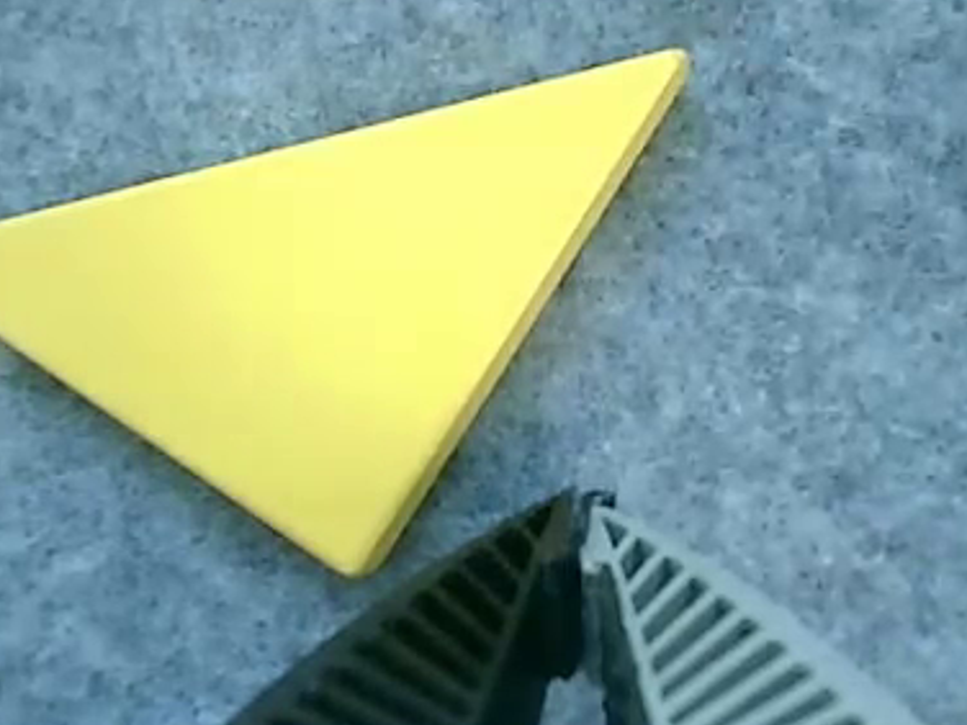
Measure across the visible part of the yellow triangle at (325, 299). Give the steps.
Physical size ≈ 4.5 cm
Edges: (286, 148), (390, 549)
Size in the image = √((390 - 286)² + (549 - 148)²) = 414 px
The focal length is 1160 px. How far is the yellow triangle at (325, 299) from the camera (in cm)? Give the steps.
Distance from the camera = focal length × physical size / size in the image = 1160 × 4.5 / 414 = 12.6 cm
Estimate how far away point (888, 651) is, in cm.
12.5
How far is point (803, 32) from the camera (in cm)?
12.9
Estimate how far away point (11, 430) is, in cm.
13.6
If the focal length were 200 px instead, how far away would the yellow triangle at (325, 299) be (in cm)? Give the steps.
Distance from the camera = focal length × physical size / size in the image = 200 × 4.5 / 414 = 2.2 cm
